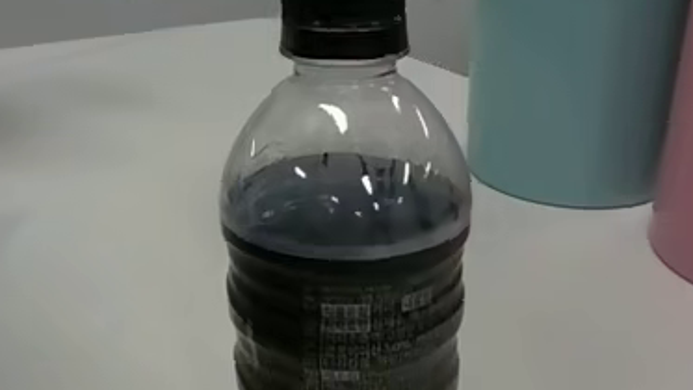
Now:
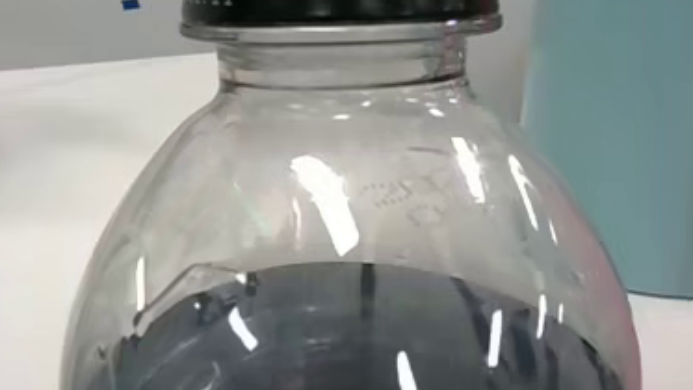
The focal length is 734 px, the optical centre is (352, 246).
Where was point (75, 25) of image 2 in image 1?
[72, 0]
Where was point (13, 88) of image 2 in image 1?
[37, 59]
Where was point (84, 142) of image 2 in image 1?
[109, 103]
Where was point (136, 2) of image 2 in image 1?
out of view
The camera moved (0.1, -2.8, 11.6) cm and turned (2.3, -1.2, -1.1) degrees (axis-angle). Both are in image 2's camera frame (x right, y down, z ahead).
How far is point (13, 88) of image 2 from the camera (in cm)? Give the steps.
In image 1: (37, 59)
Lens distortion: small
Without the rotation = (37, 59) rotated by (-2.3, 1.2, 1.1) degrees = (61, 86)
Parallax in x = 61 − 13 = 48 px
Pixels from centre = 61 − 352 = -291 px
Depth = (focal length × move right − pixels from centre × move ahead) ÷ parallax = (734 × 0.1 − (-291) × 11.6) ÷ 48 = (73.4 − (-3375.6)) ÷ 48 = 3449 ÷ 48 = 71.9 cm
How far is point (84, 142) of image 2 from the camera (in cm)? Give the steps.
In image 1: (109, 103)
Lens distortion: small
Without the rotation = (109, 103) rotated by (-2.3, 1.2, 1.1) degrees = (130, 130)
Parallax in x = 130 − 84 = 46 px
Pixels from centre = 130 − 352 = -222 px
Depth = (focal length × move right − pixels from centre × move ahead) ÷ parallax = (734 × 0.1 − (-222) × 11.6) ÷ 46 = (73.4 − (-2575.2)) ÷ 46 = 2648.6 ÷ 46 = 57.6 cm
